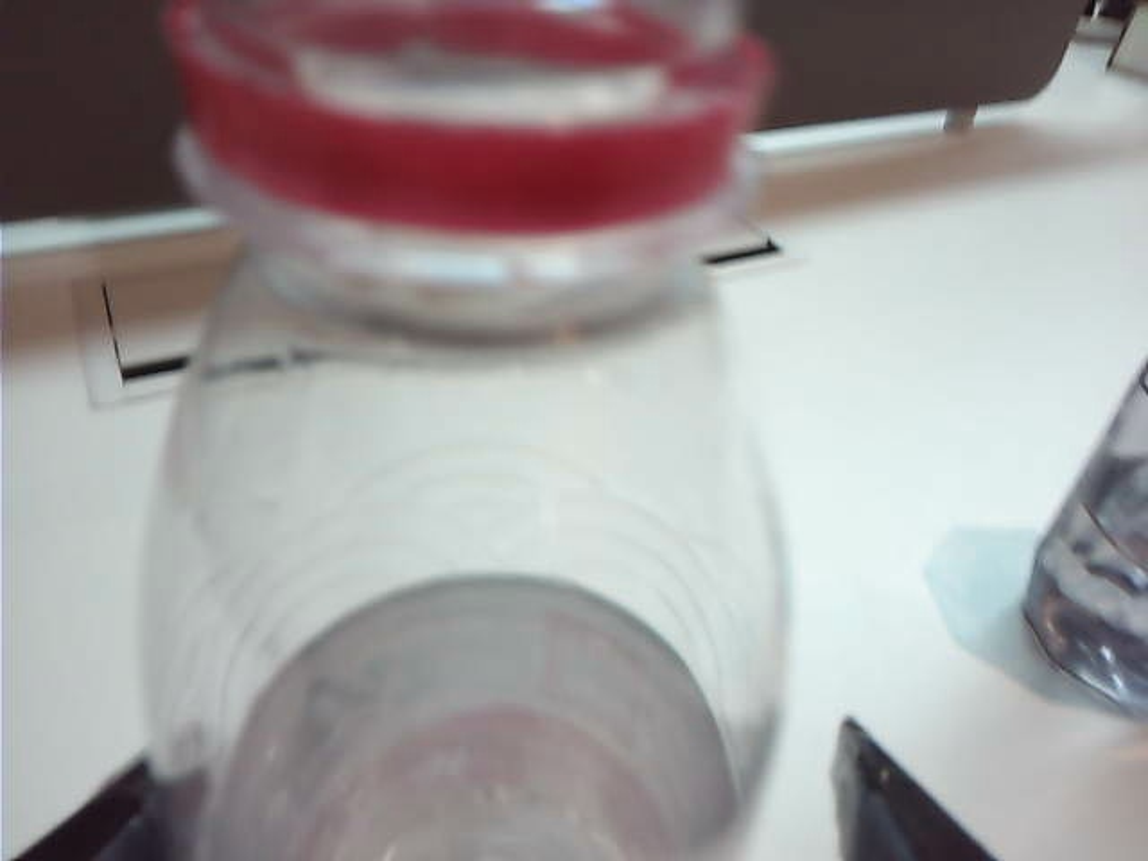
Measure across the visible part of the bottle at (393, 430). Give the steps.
Actual span: about 24.5 cm
Endpoints: (171, 430), (743, 430)
Apparent span = 743 - 171 = 572 px
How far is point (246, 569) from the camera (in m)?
0.29
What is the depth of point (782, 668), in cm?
27.3
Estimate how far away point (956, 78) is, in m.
0.69
